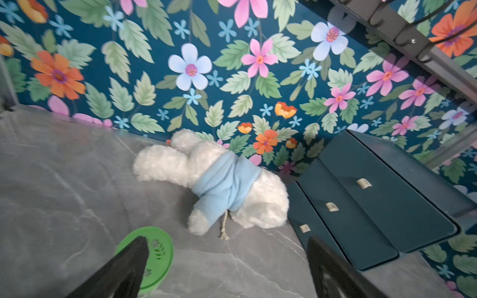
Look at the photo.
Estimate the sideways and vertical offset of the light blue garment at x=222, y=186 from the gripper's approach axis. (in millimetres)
15 mm to the left, then 102 mm down
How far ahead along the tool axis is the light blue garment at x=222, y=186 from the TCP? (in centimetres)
~17.6 cm
